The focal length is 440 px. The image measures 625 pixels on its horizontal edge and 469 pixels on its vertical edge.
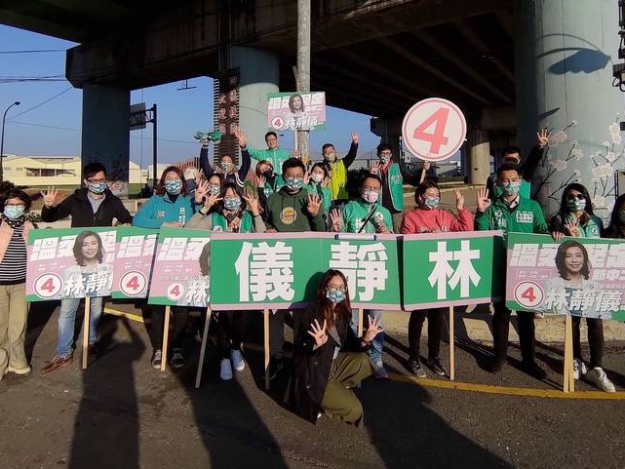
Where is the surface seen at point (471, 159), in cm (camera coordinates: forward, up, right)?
(3778, 654, 1386)

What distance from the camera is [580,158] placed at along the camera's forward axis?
730 cm

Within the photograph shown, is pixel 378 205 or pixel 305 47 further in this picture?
pixel 305 47

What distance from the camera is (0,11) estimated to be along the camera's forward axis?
53.1 ft

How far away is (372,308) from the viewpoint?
3953 millimetres

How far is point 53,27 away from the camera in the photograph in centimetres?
1765

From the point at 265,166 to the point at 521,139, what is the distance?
17.0 ft

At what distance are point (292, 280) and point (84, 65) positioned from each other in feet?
63.2

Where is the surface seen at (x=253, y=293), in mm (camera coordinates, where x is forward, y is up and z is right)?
(3958, -522, -526)

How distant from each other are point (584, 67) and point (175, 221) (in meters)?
7.07

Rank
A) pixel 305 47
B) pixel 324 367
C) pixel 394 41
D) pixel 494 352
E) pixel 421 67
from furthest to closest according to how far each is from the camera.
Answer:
pixel 421 67, pixel 394 41, pixel 305 47, pixel 494 352, pixel 324 367

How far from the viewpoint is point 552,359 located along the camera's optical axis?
14.0ft

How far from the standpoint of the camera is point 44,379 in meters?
4.17

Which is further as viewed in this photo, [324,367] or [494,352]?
[494,352]

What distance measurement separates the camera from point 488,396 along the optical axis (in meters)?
3.59

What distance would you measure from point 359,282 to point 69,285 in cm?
277

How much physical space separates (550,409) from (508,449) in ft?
2.42

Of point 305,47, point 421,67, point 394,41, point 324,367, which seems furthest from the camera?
point 421,67

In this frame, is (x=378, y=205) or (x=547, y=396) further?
(x=378, y=205)

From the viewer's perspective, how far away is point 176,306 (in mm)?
4306

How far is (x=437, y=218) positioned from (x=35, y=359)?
4341 mm

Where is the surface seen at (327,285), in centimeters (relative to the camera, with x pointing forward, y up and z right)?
(350, -40, 12)

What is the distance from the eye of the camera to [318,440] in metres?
3.07
